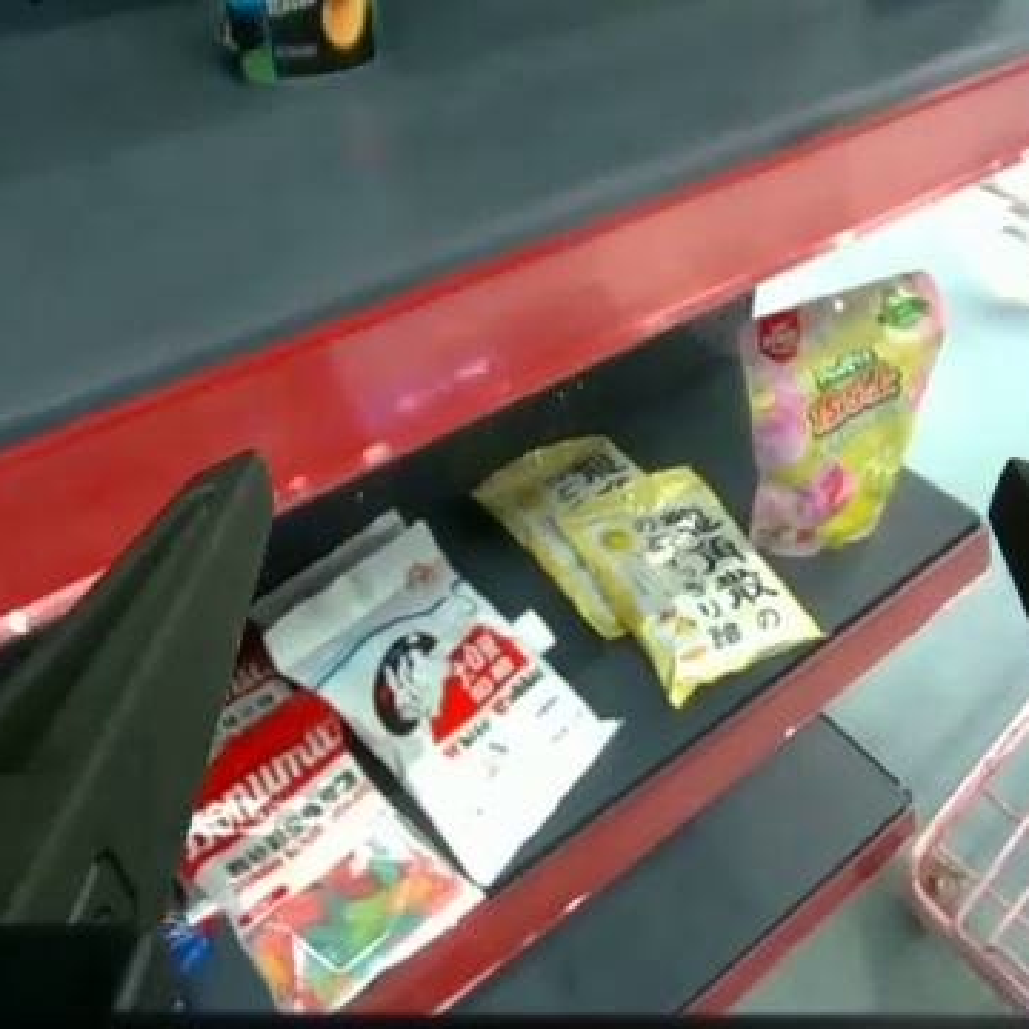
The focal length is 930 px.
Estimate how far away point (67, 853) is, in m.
0.074
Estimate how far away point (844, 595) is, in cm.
71.6
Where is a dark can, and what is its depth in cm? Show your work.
Location: (292, 47)
Edge pixels: (224, 41), (375, 41)
Size in the image = 375 − 224 = 151 px
Real size ≈ 5.9 cm
Depth = focal length × real size / size in the image = 930 × 5.9 / 151 = 36.3 cm
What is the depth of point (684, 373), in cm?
87.7
